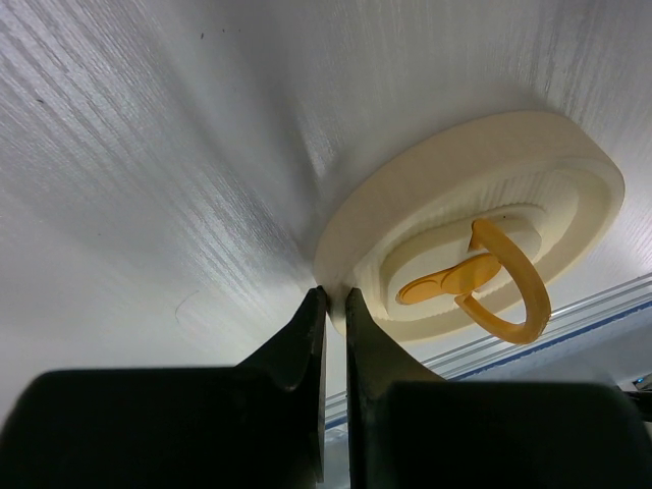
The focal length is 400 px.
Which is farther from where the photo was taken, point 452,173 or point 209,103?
point 452,173

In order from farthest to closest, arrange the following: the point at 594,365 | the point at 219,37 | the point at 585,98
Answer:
the point at 594,365
the point at 585,98
the point at 219,37

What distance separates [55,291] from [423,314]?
0.136 m

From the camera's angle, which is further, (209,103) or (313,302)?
(313,302)

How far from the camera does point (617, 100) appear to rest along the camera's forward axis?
0.121 metres

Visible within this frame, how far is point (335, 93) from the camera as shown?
9.1 centimetres

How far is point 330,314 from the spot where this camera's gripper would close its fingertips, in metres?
0.036

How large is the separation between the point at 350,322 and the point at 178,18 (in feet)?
0.257

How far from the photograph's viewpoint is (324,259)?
0.133 m

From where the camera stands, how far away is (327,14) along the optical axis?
0.077 m

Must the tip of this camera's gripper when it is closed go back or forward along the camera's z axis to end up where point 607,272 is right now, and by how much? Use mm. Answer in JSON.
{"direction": "forward", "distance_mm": 95}

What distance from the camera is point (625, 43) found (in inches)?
4.09

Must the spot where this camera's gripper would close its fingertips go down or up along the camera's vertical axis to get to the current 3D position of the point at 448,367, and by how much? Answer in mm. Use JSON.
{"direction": "down", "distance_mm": 75}

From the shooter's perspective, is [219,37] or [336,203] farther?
[336,203]

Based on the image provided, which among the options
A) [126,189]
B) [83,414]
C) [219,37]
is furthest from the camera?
[126,189]

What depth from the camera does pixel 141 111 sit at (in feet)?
0.268

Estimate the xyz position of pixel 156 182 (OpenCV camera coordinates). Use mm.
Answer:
(-43, -15, 96)

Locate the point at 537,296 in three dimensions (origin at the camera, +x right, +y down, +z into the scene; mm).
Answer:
(65, 16, 125)

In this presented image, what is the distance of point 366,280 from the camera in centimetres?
13.4

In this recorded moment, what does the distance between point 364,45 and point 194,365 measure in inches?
6.27

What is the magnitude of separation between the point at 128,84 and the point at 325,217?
65 mm

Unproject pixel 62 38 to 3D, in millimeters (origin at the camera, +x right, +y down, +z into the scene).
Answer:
(-46, -36, 68)

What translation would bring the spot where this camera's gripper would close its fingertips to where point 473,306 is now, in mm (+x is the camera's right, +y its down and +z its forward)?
(58, 6, 15)

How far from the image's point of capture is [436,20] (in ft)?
0.277

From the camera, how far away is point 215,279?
13.4 centimetres

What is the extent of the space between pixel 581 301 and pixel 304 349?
0.262 meters

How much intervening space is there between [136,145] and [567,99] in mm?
117
